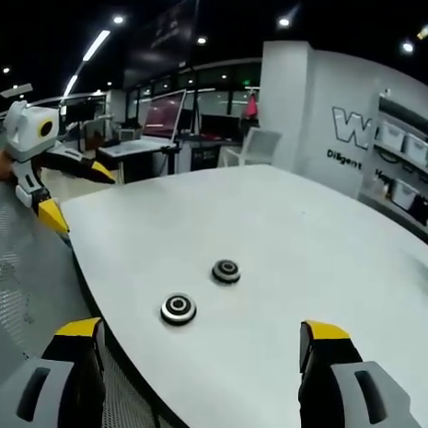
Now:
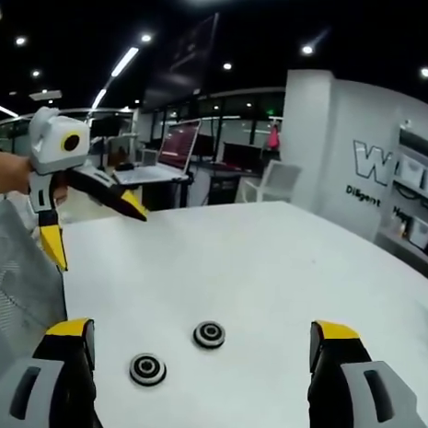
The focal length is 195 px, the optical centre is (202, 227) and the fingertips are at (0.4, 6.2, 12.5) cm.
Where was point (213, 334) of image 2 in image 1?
[230, 269]
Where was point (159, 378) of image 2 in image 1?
[190, 315]
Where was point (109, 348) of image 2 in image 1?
[134, 297]
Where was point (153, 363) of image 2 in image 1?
[184, 300]
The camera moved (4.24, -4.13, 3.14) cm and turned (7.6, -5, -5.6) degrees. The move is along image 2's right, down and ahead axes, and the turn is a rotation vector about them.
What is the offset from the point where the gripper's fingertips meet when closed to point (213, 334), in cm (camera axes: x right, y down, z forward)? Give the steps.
Match in image 1: (230, 269)
Lens distortion: too large to triangulate
Depth by eye ≈ 23.6 cm
Right of the camera ≈ 1.4 cm
Down from the camera ≈ 14.5 cm
Offset = (right, down, depth) − fingertips = (1.4, 14.5, 23.6) − (0.4, 6.2, 12.5) = (1.0, 8.3, 11.1) cm
Between the fingers? no
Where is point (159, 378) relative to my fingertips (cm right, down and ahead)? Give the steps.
Match in image 1: (190, 315)
Lens distortion: too large to triangulate
Depth by eye ≈ 16.6 cm
Right of the camera ≈ -4.9 cm
Down from the camera ≈ 16.9 cm
Offset = (right, down, depth) − fingertips = (-4.9, 16.9, 16.6) − (0.4, 6.2, 12.5) = (-5.3, 10.7, 4.1) cm
Between the fingers? no
